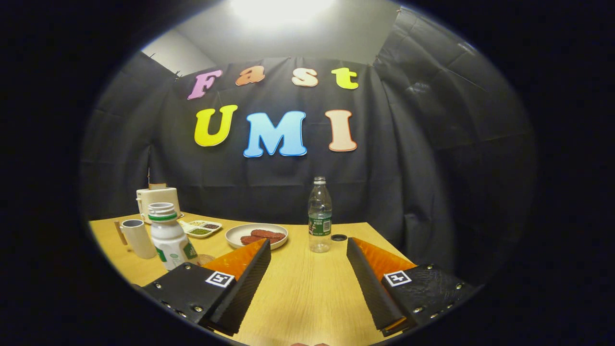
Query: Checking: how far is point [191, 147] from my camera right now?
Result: It's roughly 0.804 m from the lens.
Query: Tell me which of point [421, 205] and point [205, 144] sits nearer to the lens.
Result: Pretty sure it's point [421, 205].
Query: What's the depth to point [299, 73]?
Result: Its depth is about 0.864 m.
